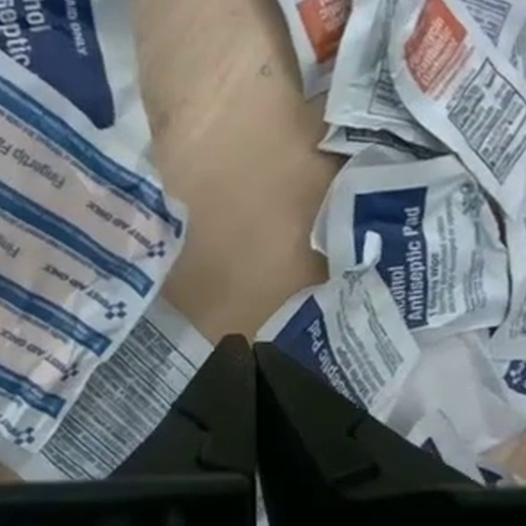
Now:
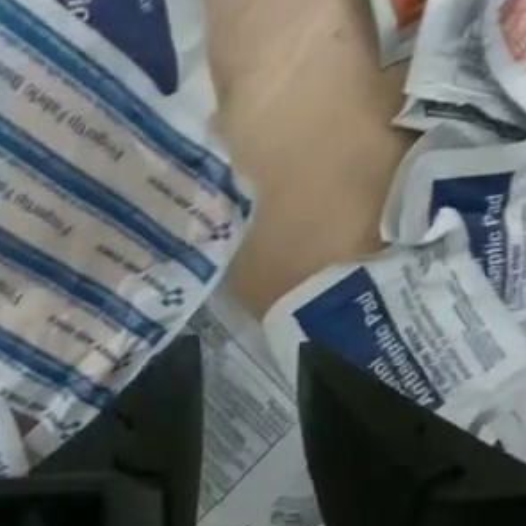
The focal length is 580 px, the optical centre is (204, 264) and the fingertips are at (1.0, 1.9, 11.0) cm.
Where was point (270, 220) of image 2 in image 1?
[202, 238]
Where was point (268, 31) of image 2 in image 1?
[199, 69]
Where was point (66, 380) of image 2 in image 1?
[19, 389]
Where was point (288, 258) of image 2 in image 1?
[224, 272]
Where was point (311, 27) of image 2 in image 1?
[238, 65]
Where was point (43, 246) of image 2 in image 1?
out of view
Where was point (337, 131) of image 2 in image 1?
[267, 156]
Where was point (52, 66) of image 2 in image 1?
out of view
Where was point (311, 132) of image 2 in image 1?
[241, 158]
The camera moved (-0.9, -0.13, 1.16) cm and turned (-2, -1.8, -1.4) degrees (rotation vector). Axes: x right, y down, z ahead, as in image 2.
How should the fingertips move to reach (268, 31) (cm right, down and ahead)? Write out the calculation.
Match in image 1: (199, 69)
Lens distortion: small
Corrected for the turn = (199, 69) rotated by (2, 1.8, 1.4) degrees = (222, 46)
Disparity in x = 222 − 268 = -46 px
Pixels from centre = 222 − 204 = 18 px
Depth = (focal length × move right − pixels from centre × move ahead) ÷ disparity = (580 × (-0.9) − 18 × 1.16) ÷ (-46) = (-522 − 20.88) ÷ (-46) = -542.88 ÷ (-46) = 11.8 cm
Right of the camera = (x − centre x) × depth ÷ focal length = (268 − 204) × 11.8 ÷ 580 = 1.3 cm
Down from the camera = (y − centre y) × depth ÷ focal length = (31 − 264) × 11.8 ÷ 580 = -4.7 cm
From the fingertips = (right, down, depth) − fingertips = (1.3, -4.7, 11.8) − (1.0, 1.9, 11.0) = (0.3, -6.6, 0.8) cm
Between the fingers? no
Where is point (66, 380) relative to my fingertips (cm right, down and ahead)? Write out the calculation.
Match in image 1: (19, 389)
Lens distortion: small
Corrected for the turn = (19, 389) rotated by (2, 1.8, 1.4) degrees = (37, 363)
Disparity in x = 37 − 66 = -29 px
Pixels from centre = 37 − 204 = -167 px
Depth = (focal length × move right − pixels from centre × move ahead) ÷ disparity = (580 × (-0.9) − (-167) × 1.16) ÷ (-29) = (-522 − (-193.72)) ÷ (-29) = -328.28 ÷ (-29) = 11.3 cm
Right of the camera = (x − centre x) × depth ÷ focal length = (66 − 204) × 11.3 ÷ 580 = -2.7 cm
Down from the camera = (y − centre y) × depth ÷ focal length = (380 − 264) × 11.3 ÷ 580 = 2.3 cm
From the fingertips = (right, down, depth) − fingertips = (-2.7, 2.3, 11.3) − (1.0, 1.9, 11.0) = (-3.7, 0.4, 0.3) cm
Between the fingers? maybe
